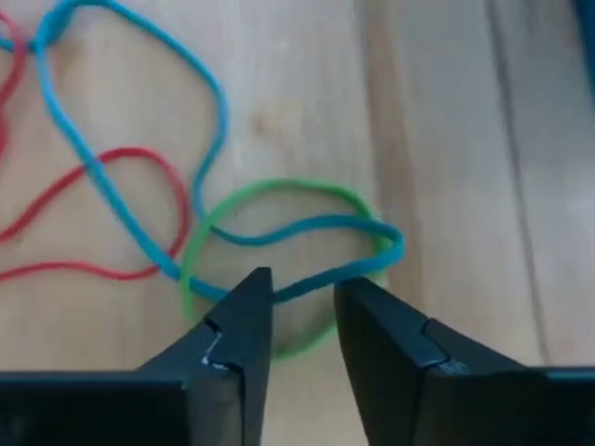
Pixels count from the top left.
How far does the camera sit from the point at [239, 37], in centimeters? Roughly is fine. 13
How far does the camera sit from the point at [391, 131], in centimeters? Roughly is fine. 13
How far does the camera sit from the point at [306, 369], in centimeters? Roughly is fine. 12
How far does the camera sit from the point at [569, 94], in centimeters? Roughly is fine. 13
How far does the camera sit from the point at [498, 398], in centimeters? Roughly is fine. 5
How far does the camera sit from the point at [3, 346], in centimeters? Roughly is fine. 11
